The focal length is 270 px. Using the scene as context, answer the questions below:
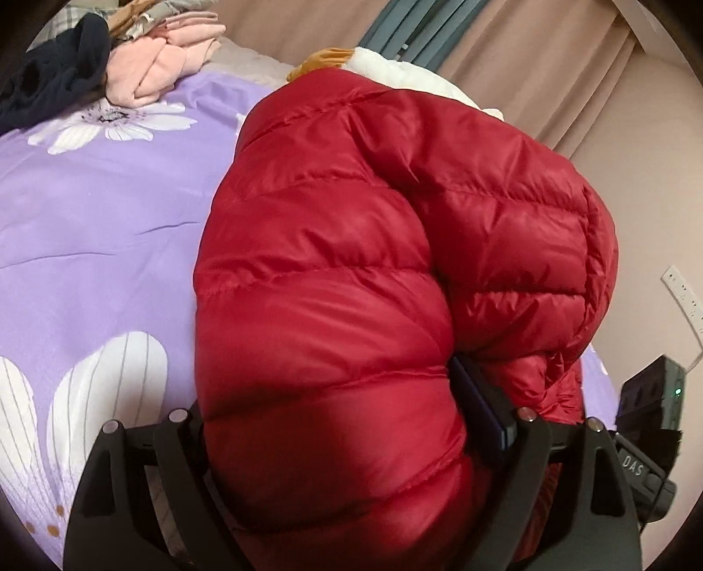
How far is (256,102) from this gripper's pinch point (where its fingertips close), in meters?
0.40

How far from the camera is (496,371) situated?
8.8cm

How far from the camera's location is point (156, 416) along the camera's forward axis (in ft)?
0.23

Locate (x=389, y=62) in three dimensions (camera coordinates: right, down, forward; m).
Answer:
(0.073, -0.441, 0.385)

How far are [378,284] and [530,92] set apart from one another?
58.86 inches

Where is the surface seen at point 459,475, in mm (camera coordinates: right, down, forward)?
(31, 53, 59)

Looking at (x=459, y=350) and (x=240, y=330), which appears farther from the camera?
(x=459, y=350)

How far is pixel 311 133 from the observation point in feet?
0.27

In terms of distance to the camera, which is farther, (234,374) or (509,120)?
(509,120)

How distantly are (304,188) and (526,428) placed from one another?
0.10 m

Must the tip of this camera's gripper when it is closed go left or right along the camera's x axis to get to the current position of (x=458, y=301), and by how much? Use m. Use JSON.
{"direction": "right", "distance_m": 0.035}

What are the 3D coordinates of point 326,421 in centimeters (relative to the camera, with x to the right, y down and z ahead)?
(-0.6, 3.0, 5.6)

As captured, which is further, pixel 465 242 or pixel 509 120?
pixel 509 120

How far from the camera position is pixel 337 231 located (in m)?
0.07

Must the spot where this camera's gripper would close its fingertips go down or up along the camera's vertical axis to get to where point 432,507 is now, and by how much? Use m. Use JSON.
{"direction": "down", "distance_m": 0.019}

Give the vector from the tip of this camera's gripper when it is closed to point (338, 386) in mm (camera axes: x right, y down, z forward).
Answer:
(-3, -12, -71)

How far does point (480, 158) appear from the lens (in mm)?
74

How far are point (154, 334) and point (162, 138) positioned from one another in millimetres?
238

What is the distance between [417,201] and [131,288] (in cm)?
12.9

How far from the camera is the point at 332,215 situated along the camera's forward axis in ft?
0.23

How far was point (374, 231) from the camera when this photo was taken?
7.3 cm

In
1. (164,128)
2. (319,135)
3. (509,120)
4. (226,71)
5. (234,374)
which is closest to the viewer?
(234,374)

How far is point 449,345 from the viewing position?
0.272 ft

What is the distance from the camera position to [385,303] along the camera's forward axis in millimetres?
71

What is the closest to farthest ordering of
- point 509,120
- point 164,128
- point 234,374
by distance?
point 234,374, point 164,128, point 509,120

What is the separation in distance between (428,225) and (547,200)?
0.05m
